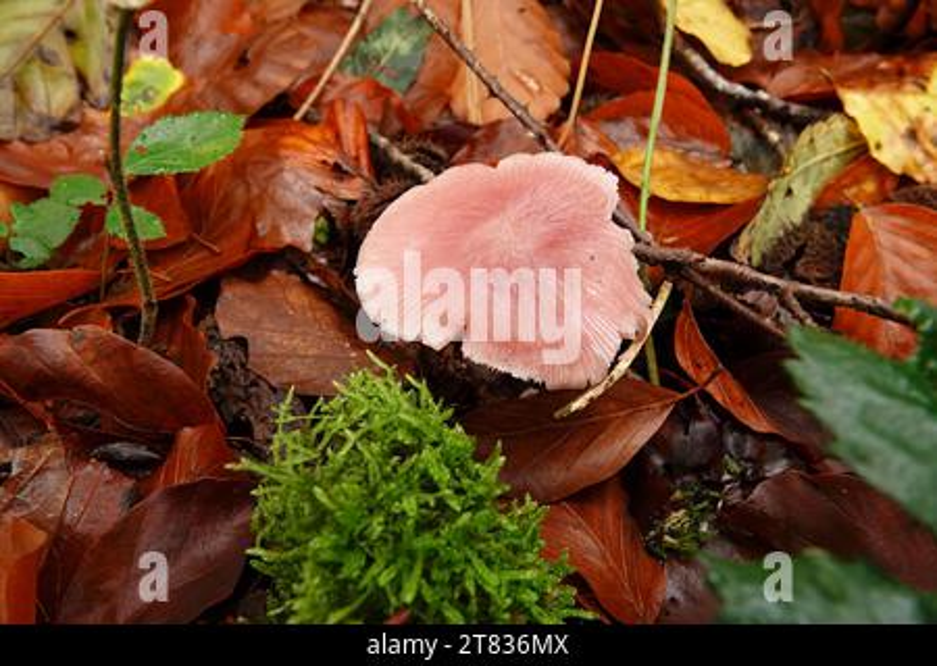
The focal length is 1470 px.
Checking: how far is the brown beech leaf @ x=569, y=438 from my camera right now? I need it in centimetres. 36.4
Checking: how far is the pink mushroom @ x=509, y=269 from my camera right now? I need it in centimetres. 35.7
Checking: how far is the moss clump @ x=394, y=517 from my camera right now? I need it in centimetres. 31.8
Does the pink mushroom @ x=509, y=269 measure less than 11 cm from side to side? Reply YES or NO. YES
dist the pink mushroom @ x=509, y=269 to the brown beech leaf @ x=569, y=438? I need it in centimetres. 4.5
